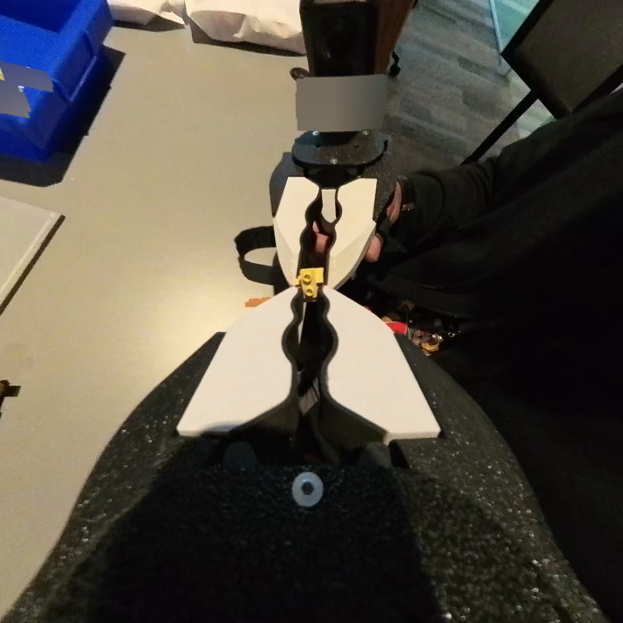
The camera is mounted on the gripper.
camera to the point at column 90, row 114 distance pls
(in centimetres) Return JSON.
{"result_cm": 29.2}

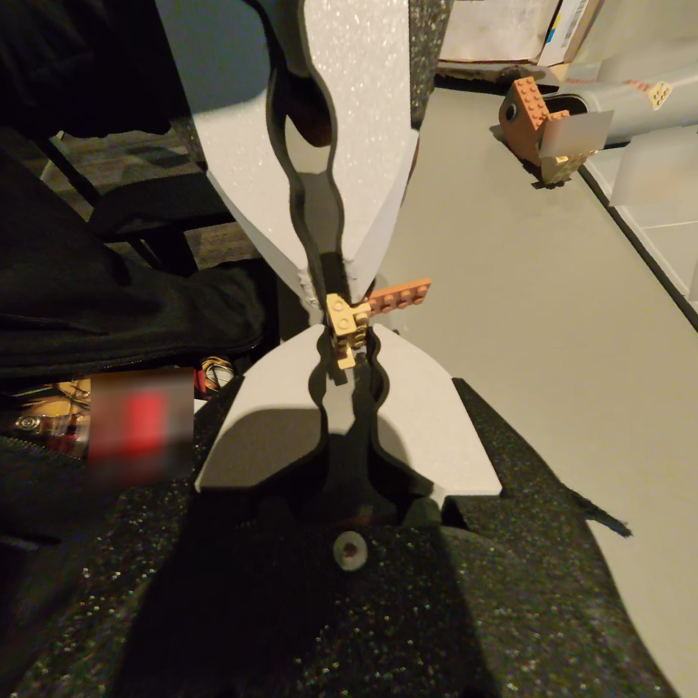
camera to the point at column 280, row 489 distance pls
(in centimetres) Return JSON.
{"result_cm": 6.6}

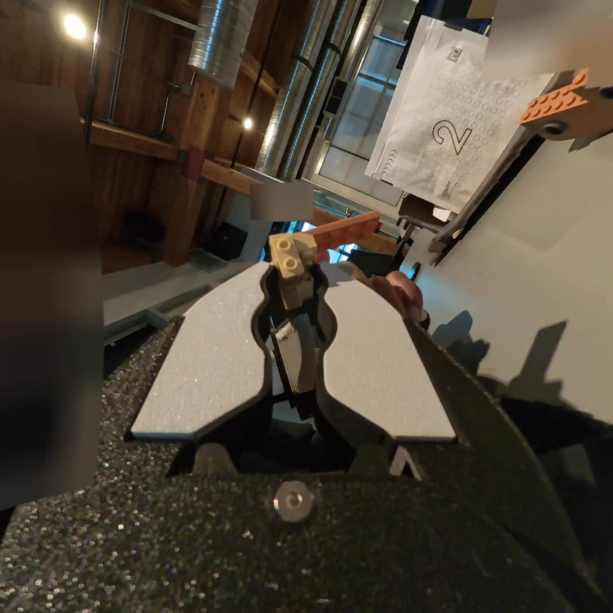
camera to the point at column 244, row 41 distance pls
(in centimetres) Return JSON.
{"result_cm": 245.1}

